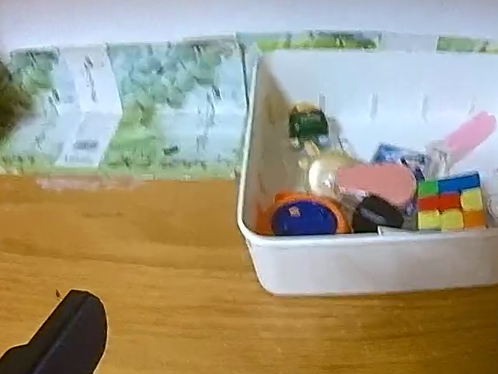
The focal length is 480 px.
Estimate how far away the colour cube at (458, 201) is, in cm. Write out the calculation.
Physical size: about 5.4 cm
Edges: (417, 207), (483, 199)
Apparent size = sqrt((483 - 417)^2 + (207 - 199)^2) = 66 px
Distance from the camera = focal length * physical size / apparent size = 480 * 5.4 / 66 = 39.3 cm
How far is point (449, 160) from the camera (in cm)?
47.1
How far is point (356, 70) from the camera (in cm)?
49.7
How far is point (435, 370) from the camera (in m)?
0.32
